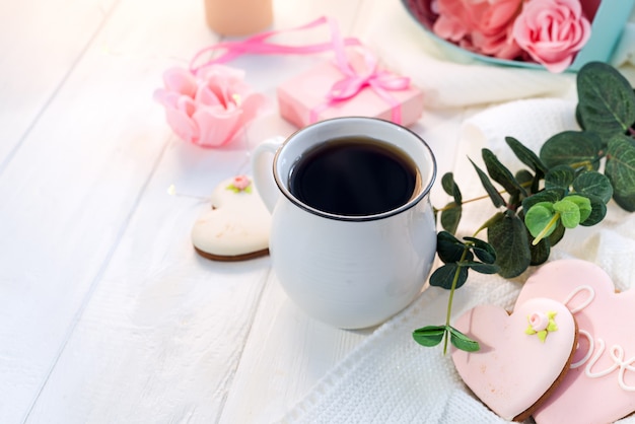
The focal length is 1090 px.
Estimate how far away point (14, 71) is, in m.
0.737
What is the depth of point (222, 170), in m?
0.666
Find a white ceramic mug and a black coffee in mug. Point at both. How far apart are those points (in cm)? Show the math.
White ceramic mug: pixel (347, 244), depth ≈ 51.8 cm
Black coffee in mug: pixel (354, 177), depth ≈ 55.0 cm
Difference in the image plane ≈ 3.4 cm
Depth difference = 55.0 - 51.8 = 3.2 cm
Distance = √(difference in the image plane² + depth difference²) = √(3.4² + 3.2²) = 4.7 cm
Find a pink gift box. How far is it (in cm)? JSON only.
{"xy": [358, 104], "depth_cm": 67.7}
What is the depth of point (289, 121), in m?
0.700
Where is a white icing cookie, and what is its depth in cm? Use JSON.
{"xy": [233, 223], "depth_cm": 61.3}
